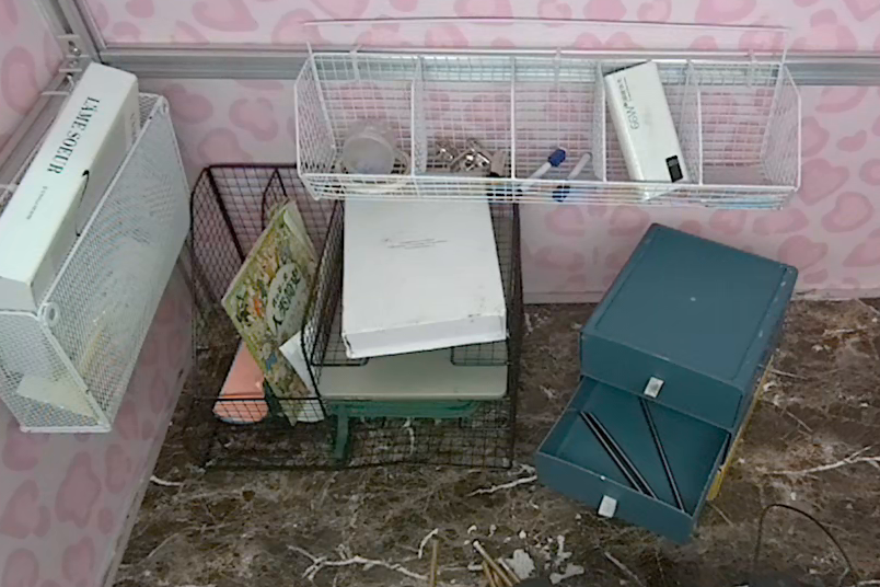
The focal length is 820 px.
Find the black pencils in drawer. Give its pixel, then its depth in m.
(621, 460), 0.952 m
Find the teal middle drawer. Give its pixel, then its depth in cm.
(656, 463), 94.7 cm
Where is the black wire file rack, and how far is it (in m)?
(327, 331), 0.940 m
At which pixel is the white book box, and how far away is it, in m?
(18, 264), 0.670 m
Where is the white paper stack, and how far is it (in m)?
(421, 273), 0.925 m
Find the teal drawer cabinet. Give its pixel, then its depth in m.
(686, 319), 0.902 m
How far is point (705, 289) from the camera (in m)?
0.930
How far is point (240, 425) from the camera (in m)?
1.078
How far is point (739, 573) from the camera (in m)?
0.959
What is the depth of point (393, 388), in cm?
91.4
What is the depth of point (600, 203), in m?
1.155
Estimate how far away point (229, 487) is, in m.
1.032
